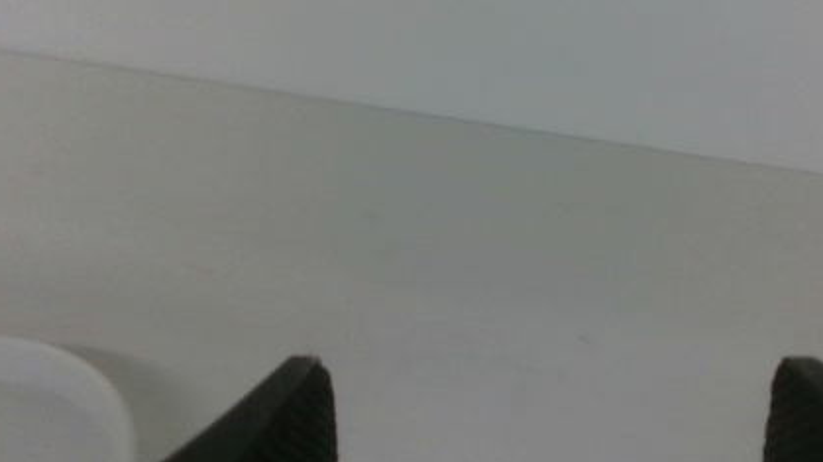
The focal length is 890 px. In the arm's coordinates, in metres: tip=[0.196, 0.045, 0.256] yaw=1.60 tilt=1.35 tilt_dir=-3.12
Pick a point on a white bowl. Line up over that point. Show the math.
White bowl: at (6, 421)
Where the gripper would land: below the image
Gap right in the image ≈ -0.228 m
Gap up in the image ≈ 0.202 m
Image right, in the arm's axes = (cos(yaw), sin(yaw)) = (cos(1.60), sin(1.60)) = (-0.029, 1.000)
Image up, in the arm's axes = (-sin(yaw), cos(yaw)) = (-1.000, -0.029)
Move = gap right · image right + gap up · image up = -0.228 · (-0.029, 1.000) + 0.202 · (-1.000, -0.029) = (-0.195, -0.234) m
Target = tip + move = (0.196, 0.045) + (-0.195, -0.234) = (0.001, -0.189) m
Distance to move = √((-0.195)² + (-0.234)²) = 0.305 m
Lined up already (within 0.02 m)? 0.305 ≥ 0.02, so no
